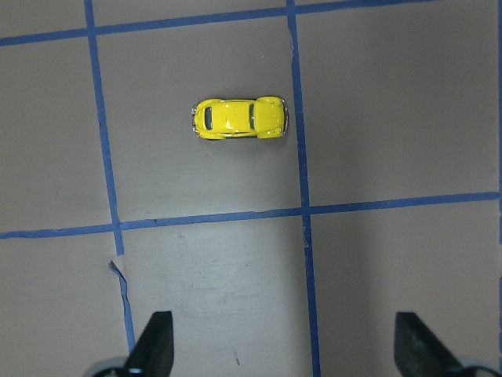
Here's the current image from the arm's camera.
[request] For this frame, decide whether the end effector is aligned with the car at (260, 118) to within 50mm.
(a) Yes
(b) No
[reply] b
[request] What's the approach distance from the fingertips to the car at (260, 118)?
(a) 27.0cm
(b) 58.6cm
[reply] a
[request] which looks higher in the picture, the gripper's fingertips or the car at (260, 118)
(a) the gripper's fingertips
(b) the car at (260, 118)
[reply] b
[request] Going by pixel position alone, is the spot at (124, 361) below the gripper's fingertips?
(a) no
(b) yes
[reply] b
